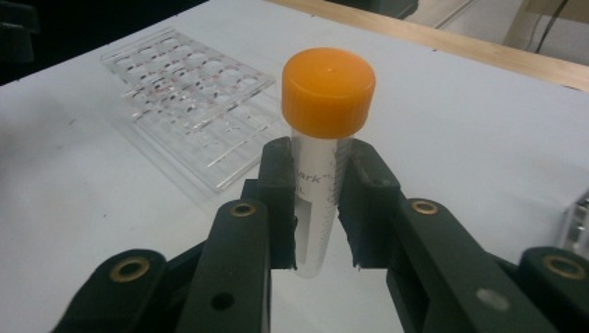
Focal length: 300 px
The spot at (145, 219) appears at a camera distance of 9.5 in.
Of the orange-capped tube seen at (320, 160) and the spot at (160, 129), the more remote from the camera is the spot at (160, 129).
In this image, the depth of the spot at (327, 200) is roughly 3.4 in.
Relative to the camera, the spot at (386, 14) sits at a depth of 64.6 in.
